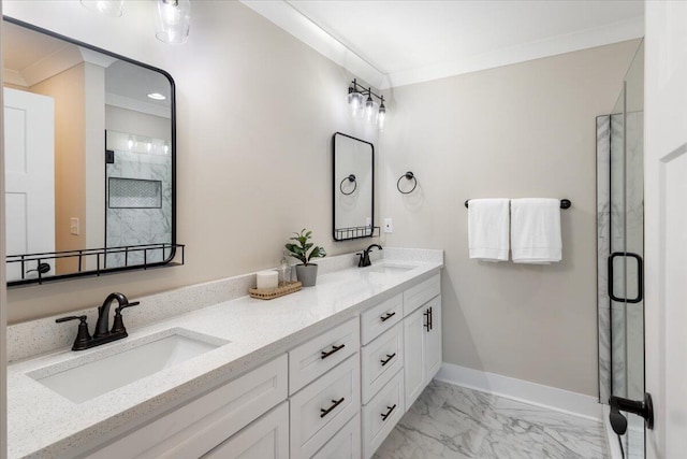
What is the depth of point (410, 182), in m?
2.850
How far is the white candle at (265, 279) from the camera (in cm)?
174.2
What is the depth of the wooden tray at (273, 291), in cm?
171.4
